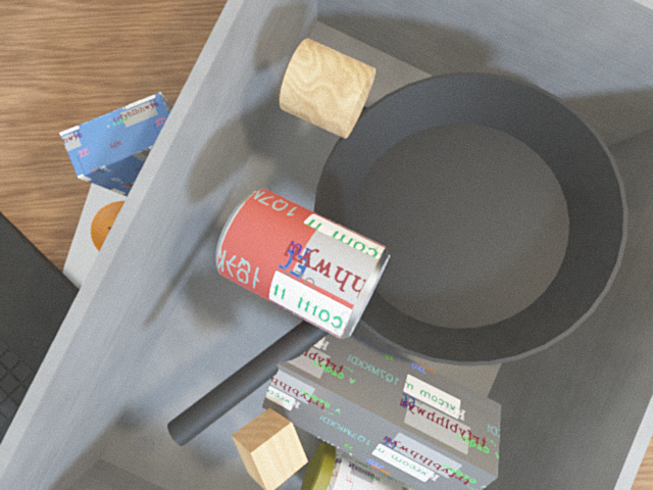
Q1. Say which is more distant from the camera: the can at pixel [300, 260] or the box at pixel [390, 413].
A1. the box

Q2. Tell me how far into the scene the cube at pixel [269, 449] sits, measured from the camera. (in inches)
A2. 13.3 in

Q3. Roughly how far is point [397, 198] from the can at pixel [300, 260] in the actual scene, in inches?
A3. 5.9 in

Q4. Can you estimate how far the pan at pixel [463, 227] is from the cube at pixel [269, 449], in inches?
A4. 9.7 in

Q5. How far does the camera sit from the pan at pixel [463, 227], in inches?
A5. 15.0 in

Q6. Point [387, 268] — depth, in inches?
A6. 15.3 in

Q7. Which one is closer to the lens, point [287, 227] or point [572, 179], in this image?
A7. point [287, 227]

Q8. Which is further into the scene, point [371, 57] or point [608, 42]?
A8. point [371, 57]

